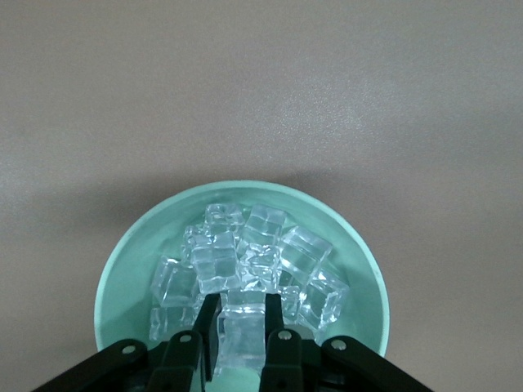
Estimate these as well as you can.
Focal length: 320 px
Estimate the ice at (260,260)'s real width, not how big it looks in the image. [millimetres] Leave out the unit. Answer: 22
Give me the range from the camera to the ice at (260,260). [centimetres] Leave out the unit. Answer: 17.7
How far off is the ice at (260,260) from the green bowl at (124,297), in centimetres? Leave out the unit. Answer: 7.2
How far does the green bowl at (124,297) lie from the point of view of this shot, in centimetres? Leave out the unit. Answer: 15.6
